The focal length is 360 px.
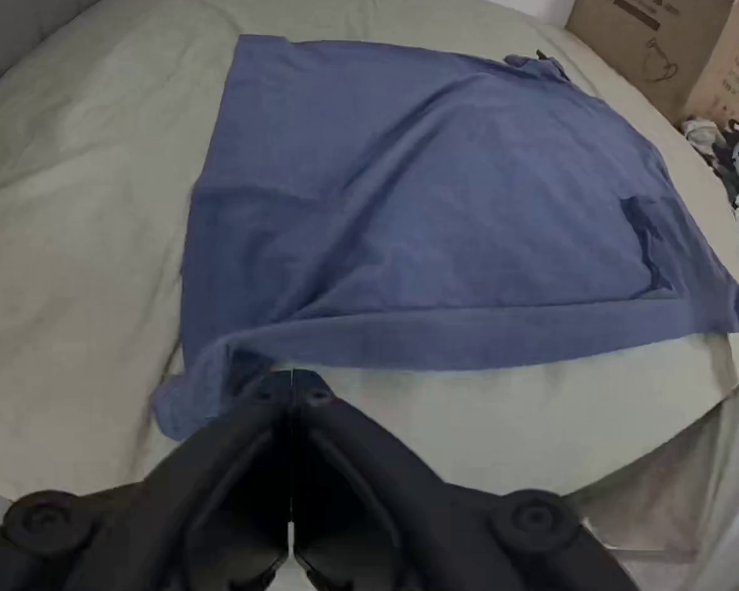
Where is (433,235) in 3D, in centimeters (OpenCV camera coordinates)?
(4.7, -4.2, 25.7)

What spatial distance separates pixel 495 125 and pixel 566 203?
120 millimetres

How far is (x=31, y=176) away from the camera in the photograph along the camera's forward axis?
0.194 metres

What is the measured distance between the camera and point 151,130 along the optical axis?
25.1 cm

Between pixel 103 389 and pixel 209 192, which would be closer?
pixel 103 389

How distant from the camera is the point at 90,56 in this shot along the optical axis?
302mm

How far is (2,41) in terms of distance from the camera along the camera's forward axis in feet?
0.736

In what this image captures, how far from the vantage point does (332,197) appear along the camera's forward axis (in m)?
0.253

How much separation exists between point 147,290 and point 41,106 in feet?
1.012

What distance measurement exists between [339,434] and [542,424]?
17.2 centimetres

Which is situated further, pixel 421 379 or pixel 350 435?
pixel 421 379

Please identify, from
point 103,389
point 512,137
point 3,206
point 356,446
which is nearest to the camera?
point 356,446

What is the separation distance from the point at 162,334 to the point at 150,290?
0.103ft

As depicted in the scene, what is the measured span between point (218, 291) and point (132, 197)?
4.32 inches

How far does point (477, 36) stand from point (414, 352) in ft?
2.196

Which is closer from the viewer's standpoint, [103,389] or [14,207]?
[103,389]

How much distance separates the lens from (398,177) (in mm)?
280

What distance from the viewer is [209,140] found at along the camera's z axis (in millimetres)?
259

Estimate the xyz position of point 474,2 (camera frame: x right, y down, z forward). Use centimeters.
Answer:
(35.9, -80.8, 77.7)

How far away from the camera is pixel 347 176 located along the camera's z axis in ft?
0.883

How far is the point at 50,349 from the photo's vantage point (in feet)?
0.486

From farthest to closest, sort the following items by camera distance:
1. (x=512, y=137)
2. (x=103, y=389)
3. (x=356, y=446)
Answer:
(x=512, y=137) → (x=103, y=389) → (x=356, y=446)

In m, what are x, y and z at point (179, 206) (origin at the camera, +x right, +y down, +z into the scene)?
(-0.133, -0.060, 0.220)
